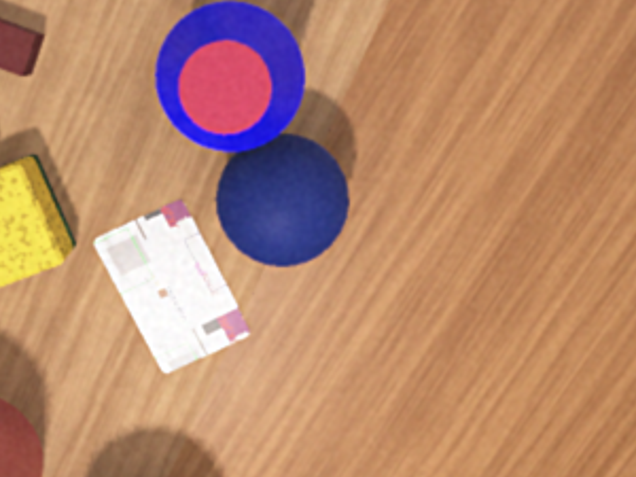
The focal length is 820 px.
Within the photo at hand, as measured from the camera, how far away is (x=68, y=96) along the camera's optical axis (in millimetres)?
419

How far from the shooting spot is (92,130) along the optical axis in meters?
0.425

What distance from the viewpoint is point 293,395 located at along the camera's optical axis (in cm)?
47.3

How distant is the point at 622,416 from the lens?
49.0 centimetres

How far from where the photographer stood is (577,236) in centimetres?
46.0

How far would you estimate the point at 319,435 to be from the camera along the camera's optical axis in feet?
1.575

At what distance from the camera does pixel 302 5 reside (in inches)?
16.36

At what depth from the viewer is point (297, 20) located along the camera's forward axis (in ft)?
1.370

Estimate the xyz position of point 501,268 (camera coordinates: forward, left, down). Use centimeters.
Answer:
(46.1, -10.1, 1.6)
